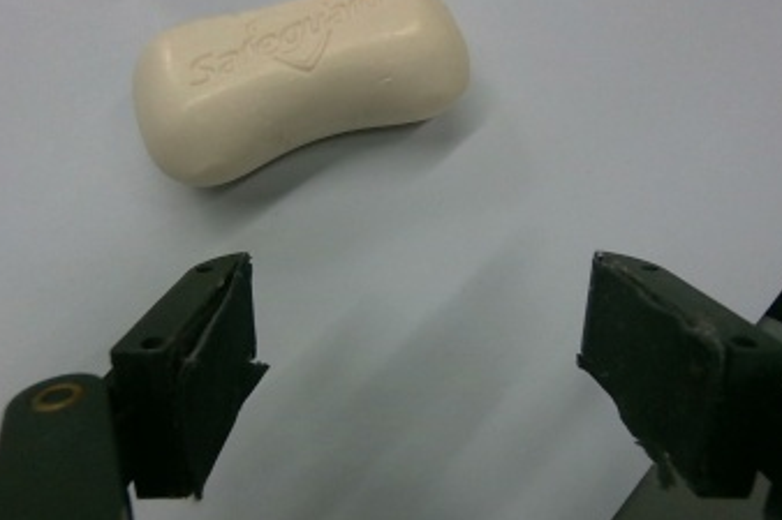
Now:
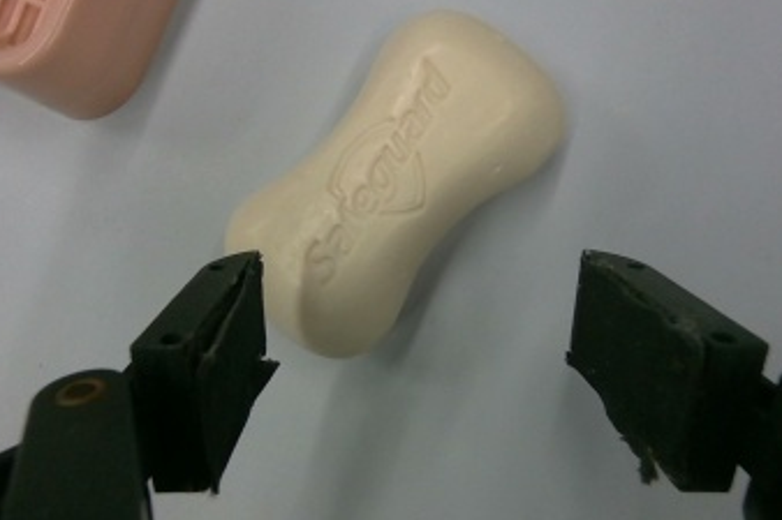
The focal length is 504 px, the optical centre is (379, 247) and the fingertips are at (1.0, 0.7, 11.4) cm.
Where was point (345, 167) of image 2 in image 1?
[269, 19]
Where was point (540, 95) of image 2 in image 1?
[445, 38]
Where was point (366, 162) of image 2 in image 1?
[287, 22]
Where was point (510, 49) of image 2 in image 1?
out of view
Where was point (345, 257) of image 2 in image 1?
[224, 74]
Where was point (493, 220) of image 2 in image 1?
[363, 160]
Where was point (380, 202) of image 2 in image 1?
[279, 50]
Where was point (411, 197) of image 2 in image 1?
[306, 58]
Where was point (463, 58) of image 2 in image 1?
out of view
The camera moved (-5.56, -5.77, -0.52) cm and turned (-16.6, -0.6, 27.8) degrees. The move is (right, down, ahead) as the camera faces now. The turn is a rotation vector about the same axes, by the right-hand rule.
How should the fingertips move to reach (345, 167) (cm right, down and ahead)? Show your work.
Same point in image 1: (269, 19)
Lens distortion: small
With the camera's turn undone = (269, 19) rotated by (16.6, 0.6, -27.8) degrees = (107, -83)
Parallax in y = -83 - 167 = -250 px
Pixels from centre = -83 - 247 = -330 px
Depth = (focal length * move down - pixels from centre * move ahead) / parallax = (504 * (-5.77) - (-330) * (-0.52)) / (-250) = (-2908.08 - 171.6) / (-250) = -3079.68 / (-250) = 12.3 cm
Right of the camera = (x - centre x) * depth / focal length = (345 - 379) * 12.3 / 504 = -0.8 cm
Down from the camera = (y - centre y) * depth / focal length = (167 - 247) * 12.3 / 504 = -2.0 cm
Offset = (right, down, depth) - fingertips = (-0.8, -2.0, 12.3) - (1.0, 0.7, 11.4) = (-1.8, -2.7, 0.9) cm
Between the fingers? no
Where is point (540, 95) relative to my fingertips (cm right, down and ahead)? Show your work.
Same point in image 1: (445, 38)
Lens distortion: small
With the camera's turn undone = (445, 38) rotated by (16.6, 0.6, -27.8) degrees = (298, -167)
Parallax in y = -167 - 95 = -262 px
Pixels from centre = -167 - 247 = -414 px
Depth = (focal length * move down - pixels from centre * move ahead) / parallax = (504 * (-5.77) - (-414) * (-0.52)) / (-262) = (-2908.08 - 215.28) / (-262) = -3123.36 / (-262) = 11.9 cm
Right of the camera = (x - centre x) * depth / focal length = (540 - 379) * 11.9 / 504 = 3.8 cm
Down from the camera = (y - centre y) * depth / focal length = (95 - 247) * 11.9 / 504 = -3.6 cm
Offset = (right, down, depth) - fingertips = (3.8, -3.6, 11.9) - (1.0, 0.7, 11.4) = (2.8, -4.3, 0.5) cm
Between the fingers? no
